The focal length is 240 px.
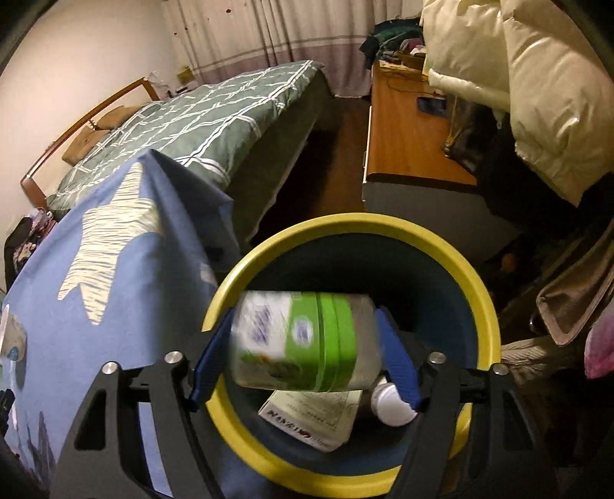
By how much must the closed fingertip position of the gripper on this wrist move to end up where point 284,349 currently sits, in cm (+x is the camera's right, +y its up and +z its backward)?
(-0.9, -0.3, 4.0)

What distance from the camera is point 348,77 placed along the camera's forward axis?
205.1 centimetres

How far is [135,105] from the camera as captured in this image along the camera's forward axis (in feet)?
5.953

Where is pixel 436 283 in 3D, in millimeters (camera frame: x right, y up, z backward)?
(124, -31, -196)

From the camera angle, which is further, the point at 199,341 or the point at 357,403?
the point at 357,403

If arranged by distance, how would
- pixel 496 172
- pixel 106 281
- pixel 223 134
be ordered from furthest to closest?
pixel 223 134 → pixel 496 172 → pixel 106 281

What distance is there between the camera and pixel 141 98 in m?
1.851

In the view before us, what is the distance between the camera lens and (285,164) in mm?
1091

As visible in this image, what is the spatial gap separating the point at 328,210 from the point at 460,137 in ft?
3.126

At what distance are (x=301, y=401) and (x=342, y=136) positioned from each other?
6.526ft

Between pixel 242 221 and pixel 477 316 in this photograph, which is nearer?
pixel 477 316

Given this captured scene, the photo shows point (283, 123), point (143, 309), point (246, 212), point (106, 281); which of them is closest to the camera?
point (143, 309)

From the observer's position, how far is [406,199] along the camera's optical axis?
0.466 metres

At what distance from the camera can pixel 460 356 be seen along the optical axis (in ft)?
0.512

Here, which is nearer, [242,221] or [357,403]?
[357,403]

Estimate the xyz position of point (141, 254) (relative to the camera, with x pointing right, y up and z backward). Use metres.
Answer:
(-0.146, -0.003, -0.175)

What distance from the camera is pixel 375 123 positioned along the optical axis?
59.6 centimetres

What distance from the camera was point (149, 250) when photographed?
0.182 meters

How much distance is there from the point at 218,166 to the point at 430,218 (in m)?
0.587

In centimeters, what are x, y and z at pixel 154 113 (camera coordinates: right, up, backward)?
(-136.6, 125.5, -155.8)

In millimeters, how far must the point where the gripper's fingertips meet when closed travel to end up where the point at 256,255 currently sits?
96

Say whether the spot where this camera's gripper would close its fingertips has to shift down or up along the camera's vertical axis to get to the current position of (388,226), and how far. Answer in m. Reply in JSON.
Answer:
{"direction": "up", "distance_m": 0.059}

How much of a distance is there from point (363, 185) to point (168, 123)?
135.2 centimetres

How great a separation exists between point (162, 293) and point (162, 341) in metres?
0.044

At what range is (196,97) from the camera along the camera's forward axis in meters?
1.408

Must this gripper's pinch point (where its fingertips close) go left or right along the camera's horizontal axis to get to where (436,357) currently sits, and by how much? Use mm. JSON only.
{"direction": "right", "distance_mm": 45}

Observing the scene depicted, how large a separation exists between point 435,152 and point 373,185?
197mm
